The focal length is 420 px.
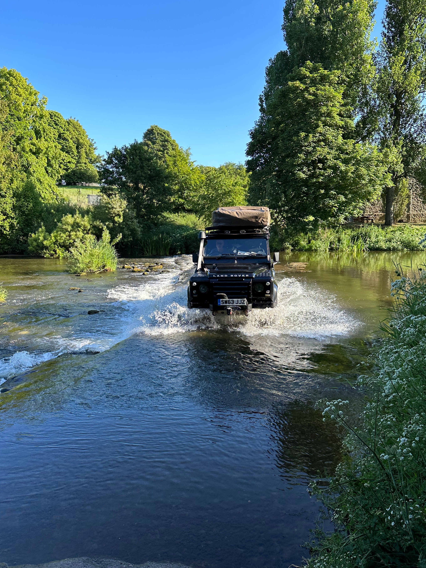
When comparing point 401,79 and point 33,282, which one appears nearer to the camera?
point 33,282

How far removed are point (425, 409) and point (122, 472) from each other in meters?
3.08

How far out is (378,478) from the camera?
115 inches

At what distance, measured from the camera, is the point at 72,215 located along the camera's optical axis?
1274 inches

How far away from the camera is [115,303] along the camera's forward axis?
14.6m

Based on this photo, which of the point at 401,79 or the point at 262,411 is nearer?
the point at 262,411

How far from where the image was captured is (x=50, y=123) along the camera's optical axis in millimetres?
64446

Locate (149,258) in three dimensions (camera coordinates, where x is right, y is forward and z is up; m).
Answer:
(-4.66, 30.93, 1.87)

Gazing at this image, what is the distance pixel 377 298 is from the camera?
14.2m

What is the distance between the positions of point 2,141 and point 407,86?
104 feet

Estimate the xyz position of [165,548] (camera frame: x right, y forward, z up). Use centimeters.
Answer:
(-38, 335, -209)

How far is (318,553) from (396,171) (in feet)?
116

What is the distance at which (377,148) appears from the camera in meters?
31.5

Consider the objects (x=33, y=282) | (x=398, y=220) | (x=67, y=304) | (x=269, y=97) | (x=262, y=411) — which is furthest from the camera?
(x=398, y=220)

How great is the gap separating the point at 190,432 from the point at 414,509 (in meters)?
3.29

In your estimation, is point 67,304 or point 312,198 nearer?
point 67,304

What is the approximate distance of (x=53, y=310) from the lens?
1333 cm

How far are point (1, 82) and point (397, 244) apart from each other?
34.8 m

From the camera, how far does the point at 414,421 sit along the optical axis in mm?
2848

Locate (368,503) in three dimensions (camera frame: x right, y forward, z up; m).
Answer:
(1.02, 2.76, -1.43)

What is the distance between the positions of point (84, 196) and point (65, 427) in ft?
139

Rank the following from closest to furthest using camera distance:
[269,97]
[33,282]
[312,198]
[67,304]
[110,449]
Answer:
[110,449] → [67,304] → [33,282] → [312,198] → [269,97]

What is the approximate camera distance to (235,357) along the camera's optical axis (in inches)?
328
